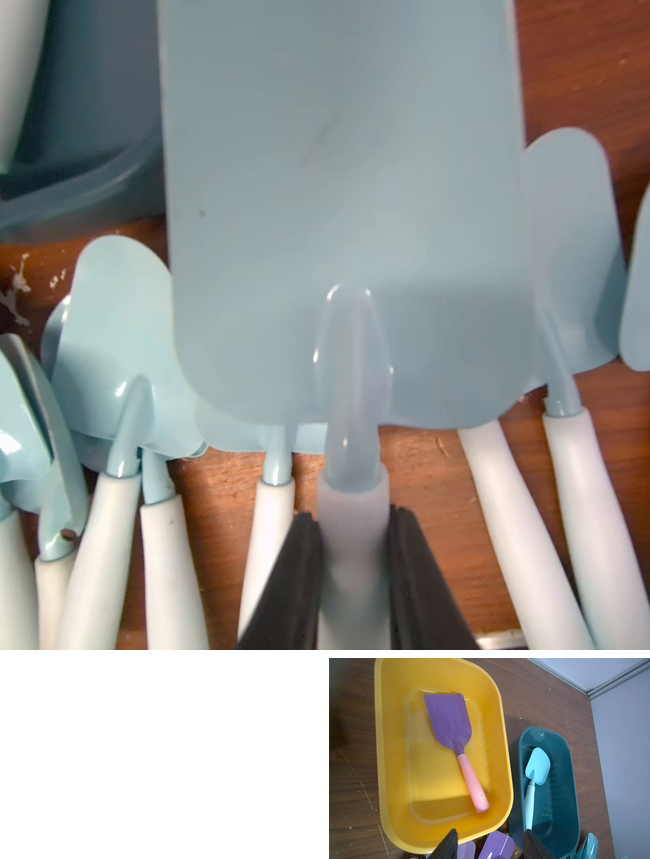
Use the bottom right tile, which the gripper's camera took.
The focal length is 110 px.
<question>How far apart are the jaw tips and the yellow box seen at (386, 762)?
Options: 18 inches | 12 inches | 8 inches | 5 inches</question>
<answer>5 inches</answer>
